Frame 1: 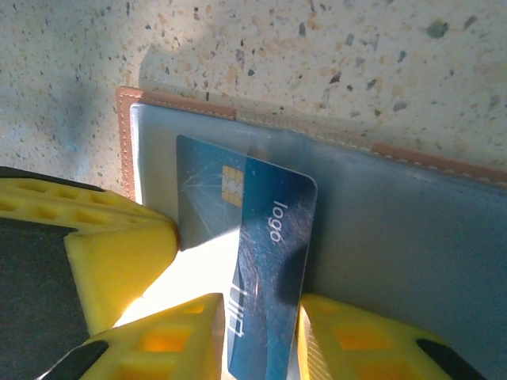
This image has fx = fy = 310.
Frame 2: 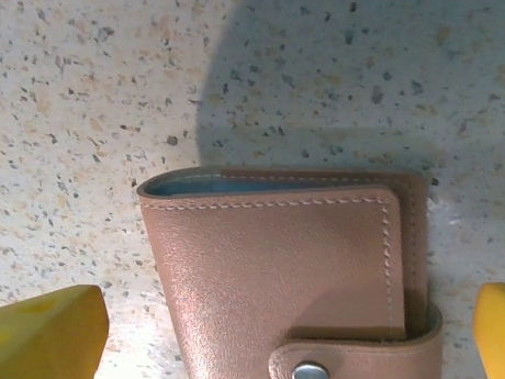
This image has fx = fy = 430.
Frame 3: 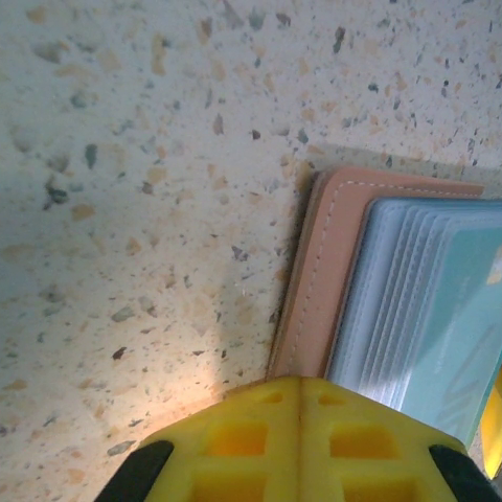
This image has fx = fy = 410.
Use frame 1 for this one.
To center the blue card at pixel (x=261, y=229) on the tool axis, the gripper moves 0.0 inches right and 1.0 inches up.
